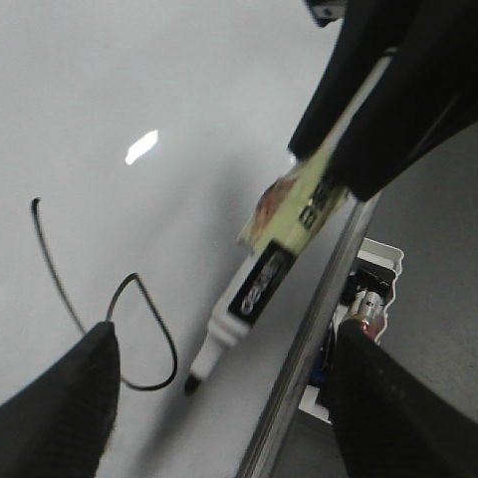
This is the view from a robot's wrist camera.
Q: fingertip offset to the marker at column 296, row 206 in gripper frame (inches)?
Right 1.0 inches; up 0.7 inches; forward 2.4 inches
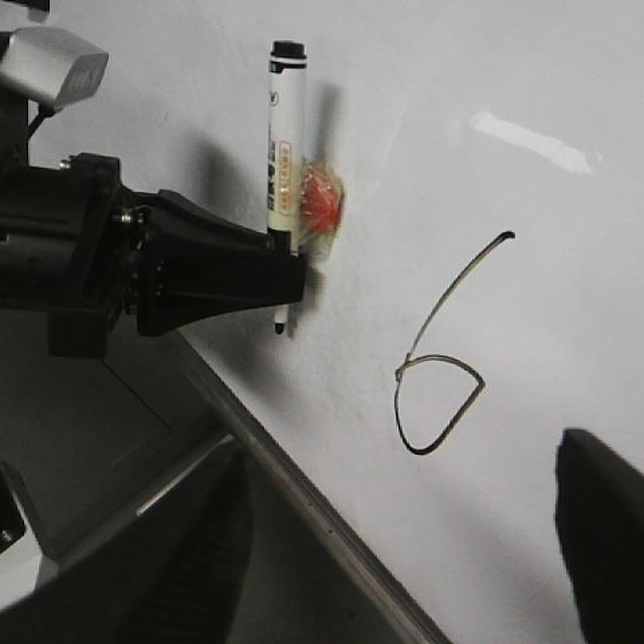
Q: fingertip offset to the marker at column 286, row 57 in gripper frame (inches)?
Left 1.8 inches; up 2.8 inches; forward 7.7 inches
